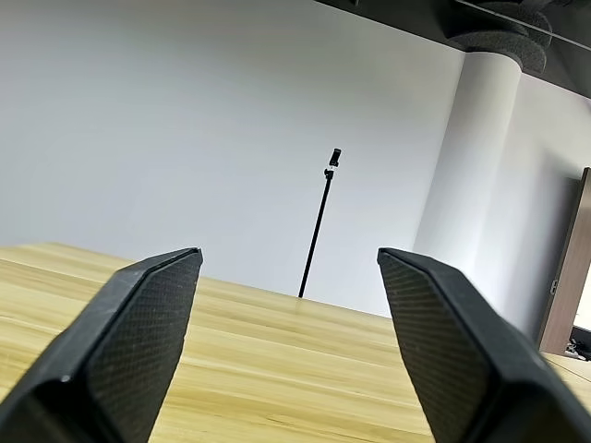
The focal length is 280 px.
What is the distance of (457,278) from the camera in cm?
6.8

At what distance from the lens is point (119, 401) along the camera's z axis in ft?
0.193

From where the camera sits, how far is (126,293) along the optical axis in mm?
64

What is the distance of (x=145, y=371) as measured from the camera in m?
0.068

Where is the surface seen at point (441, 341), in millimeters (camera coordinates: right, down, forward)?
(34, 24, 65)

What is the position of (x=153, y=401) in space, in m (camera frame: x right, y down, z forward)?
(-0.037, 0.042, 0.073)

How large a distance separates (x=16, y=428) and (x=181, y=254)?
0.173 feet

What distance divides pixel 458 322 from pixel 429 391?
0.023 meters

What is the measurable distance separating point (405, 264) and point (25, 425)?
0.086m

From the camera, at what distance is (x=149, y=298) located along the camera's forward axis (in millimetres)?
68

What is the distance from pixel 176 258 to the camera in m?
0.085

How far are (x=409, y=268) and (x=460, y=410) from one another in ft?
0.110

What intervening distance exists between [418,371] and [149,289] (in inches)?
2.85

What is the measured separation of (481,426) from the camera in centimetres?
5.5

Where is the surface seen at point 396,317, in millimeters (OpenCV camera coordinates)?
(32, 25, 87)

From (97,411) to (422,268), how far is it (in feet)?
0.253

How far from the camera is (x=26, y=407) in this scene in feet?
0.143

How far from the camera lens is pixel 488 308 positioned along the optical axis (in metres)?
0.062
